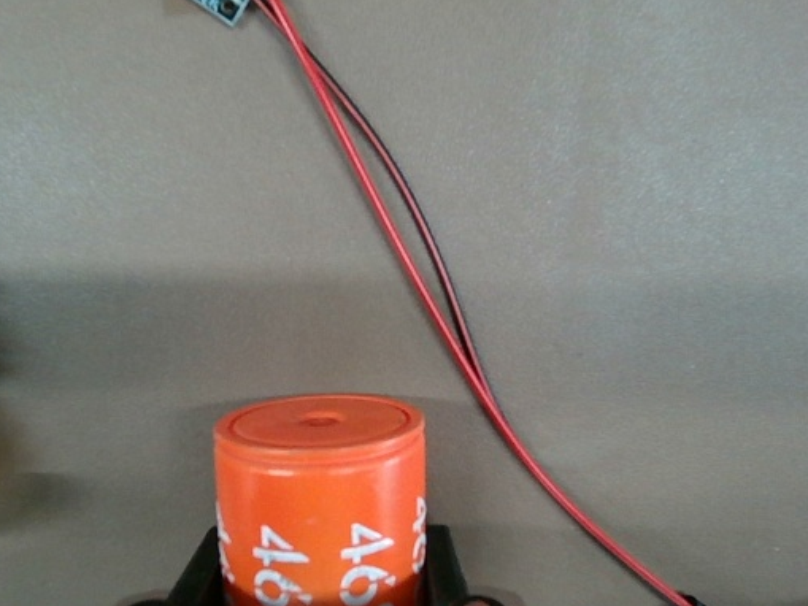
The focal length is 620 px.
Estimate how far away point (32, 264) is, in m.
0.155
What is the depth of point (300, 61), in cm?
14.7
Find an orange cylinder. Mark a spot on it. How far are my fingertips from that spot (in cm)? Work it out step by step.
Where the fingertips would meet: pixel (330, 559), depth ~ 16.4 cm
Orange cylinder: pixel (319, 475), depth ~ 11.7 cm
Forward = object depth - fingertip depth = 11.7 - 16.4 = -4.7 cm
Right of the fingertips ~ 0.1 cm
Down from the fingertips ~ -3.4 cm
Distance = sqrt(forward**2 + right**2 + down**2) = sqrt((-4.7)**2 + 0.1**2 + (-3.4)**2) = 5.8 cm
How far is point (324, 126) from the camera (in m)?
0.151
